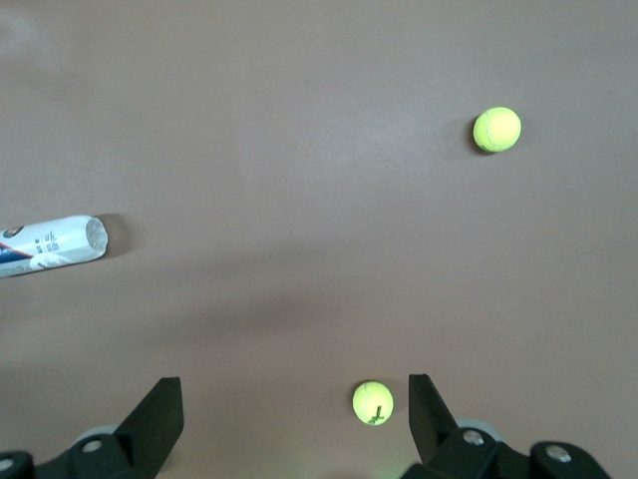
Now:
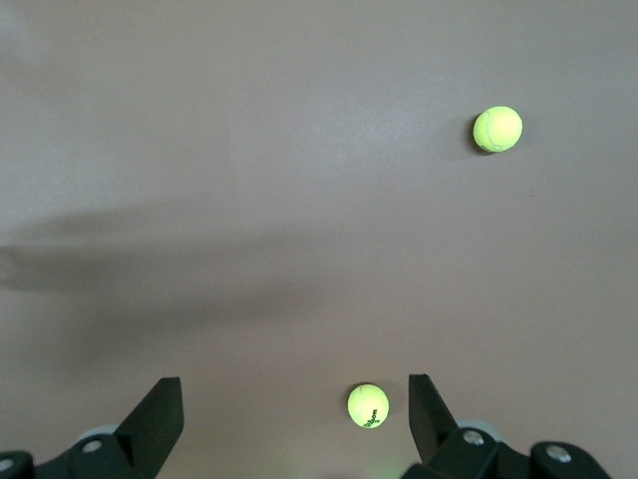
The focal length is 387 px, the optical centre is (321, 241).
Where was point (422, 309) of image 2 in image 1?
[425, 307]
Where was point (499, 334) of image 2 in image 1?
[503, 332]
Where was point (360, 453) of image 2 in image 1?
[365, 451]
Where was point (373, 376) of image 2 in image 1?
[377, 374]
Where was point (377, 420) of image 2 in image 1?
[381, 417]
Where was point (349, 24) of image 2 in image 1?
[351, 31]
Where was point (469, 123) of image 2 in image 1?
[469, 124]
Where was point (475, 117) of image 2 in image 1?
[474, 118]
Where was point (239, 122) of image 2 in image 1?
[246, 126]
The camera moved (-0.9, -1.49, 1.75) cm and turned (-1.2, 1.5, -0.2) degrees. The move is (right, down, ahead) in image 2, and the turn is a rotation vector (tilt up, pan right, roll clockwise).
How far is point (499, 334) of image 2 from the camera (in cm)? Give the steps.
Match in image 1: (503, 332)
Lens distortion: small
Without the rotation = (503, 332) rotated by (1.2, -1.5, 0.2) degrees = (490, 323)
Shift in y = 323 - 334 = -11 px
Pixels from centre = 323 - 241 = 82 px
Depth = (focal length * move down - pixels from centre * move ahead) / shift = (387 * (-1.49) - 82 * 1.75) / (-11) = (-576.63 - 143.5) / (-11) = -720.13 / (-11) = 65.5 cm
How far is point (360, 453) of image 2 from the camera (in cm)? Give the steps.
Match in image 1: (365, 451)
Lens distortion: small
Without the rotation = (365, 451) rotated by (1.2, -1.5, 0.2) degrees = (354, 440)
Shift in y = 440 - 453 = -13 px
Pixels from centre = 440 - 241 = 199 px
Depth = (focal length * move down - pixels from centre * move ahead) / shift = (387 * (-1.49) - 199 * 1.75) / (-13) = (-576.63 - 348.25) / (-13) = -924.88 / (-13) = 71.1 cm
